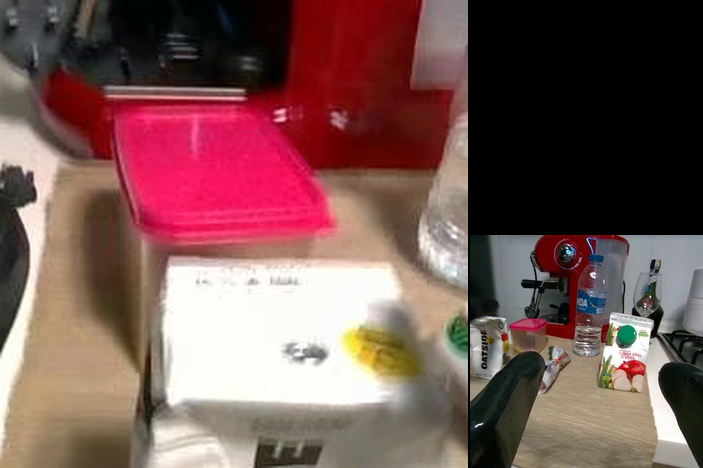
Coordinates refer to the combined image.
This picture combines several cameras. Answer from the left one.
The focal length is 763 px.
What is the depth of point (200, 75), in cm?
42.8
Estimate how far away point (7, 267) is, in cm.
9.2
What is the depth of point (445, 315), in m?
0.300
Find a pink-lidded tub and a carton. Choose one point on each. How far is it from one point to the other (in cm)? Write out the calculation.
Pink-lidded tub: pixel (215, 195), depth ≈ 25.0 cm
Carton: pixel (287, 433), depth ≈ 12.1 cm
Offset in the image plane ≈ 3.0 cm
Depth offset = 25.0 − 12.1 = 12.9 cm
Total distance = √(offset in the image plane² + depth offset²) = √(3.0² + 12.9²) = 13.2 cm
